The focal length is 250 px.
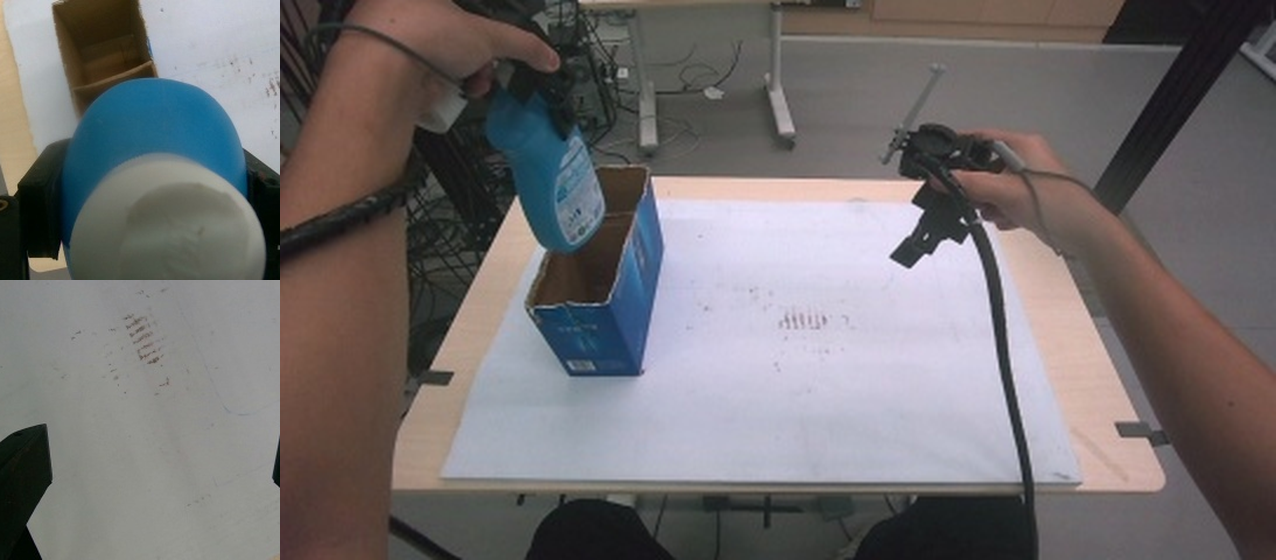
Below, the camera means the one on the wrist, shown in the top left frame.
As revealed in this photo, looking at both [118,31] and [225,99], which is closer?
[118,31]

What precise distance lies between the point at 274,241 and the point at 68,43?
1.115 feet

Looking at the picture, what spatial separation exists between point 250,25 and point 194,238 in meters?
0.478

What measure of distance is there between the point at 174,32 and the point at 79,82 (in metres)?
0.198

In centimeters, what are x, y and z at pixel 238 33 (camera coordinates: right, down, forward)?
(16.5, -18.1, 44.4)

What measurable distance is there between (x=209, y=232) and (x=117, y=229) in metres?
0.019

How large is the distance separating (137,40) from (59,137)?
21.8cm

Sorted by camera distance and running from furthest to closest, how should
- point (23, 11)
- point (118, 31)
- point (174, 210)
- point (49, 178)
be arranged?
point (23, 11), point (118, 31), point (49, 178), point (174, 210)

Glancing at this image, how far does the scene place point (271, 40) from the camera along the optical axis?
44.5 cm

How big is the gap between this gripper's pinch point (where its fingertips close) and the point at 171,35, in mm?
383

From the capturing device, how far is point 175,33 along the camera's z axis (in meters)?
0.443

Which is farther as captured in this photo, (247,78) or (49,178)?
(247,78)

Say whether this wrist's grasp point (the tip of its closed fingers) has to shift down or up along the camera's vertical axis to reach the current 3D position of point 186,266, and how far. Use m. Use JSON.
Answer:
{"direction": "down", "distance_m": 0.019}

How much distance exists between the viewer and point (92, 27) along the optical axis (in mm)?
372

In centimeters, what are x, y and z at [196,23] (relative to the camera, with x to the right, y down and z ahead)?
(9.5, -19.9, 44.2)

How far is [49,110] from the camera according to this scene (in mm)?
454

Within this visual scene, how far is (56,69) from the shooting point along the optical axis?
0.449 m

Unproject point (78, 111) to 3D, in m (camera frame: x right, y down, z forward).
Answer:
(-0.072, -0.033, 0.289)

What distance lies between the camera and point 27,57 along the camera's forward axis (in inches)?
17.65

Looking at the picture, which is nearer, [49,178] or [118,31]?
[49,178]

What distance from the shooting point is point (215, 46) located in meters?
0.445

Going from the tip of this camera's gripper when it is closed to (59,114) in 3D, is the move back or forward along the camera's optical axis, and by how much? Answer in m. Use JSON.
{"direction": "forward", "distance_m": 0.341}

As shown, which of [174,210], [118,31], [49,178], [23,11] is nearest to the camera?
[174,210]

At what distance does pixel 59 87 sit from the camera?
0.451 meters

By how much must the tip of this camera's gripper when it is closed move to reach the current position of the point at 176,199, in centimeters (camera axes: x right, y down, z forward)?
(0.9, 0.5, -5.9)

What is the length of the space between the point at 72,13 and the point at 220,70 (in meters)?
0.263

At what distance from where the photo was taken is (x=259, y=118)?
453 millimetres
